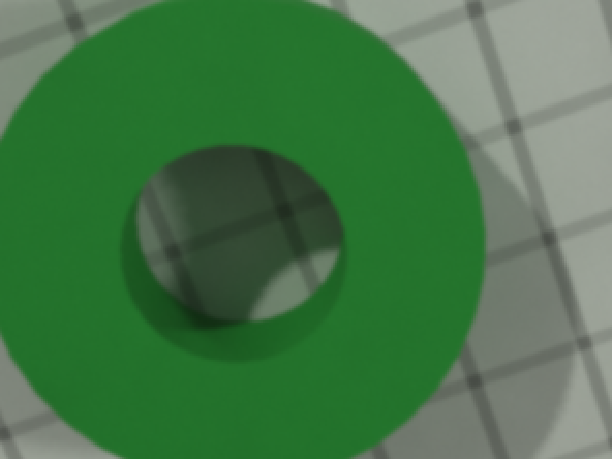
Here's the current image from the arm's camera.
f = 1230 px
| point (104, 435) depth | 18.1 cm. |
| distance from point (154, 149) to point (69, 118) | 1.2 cm. |
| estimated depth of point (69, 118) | 17.0 cm. |
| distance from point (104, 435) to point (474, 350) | 6.0 cm. |
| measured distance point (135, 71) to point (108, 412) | 5.0 cm. |
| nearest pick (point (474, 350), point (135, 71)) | Point (135, 71). |
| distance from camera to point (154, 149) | 17.1 cm. |
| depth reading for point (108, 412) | 18.0 cm. |
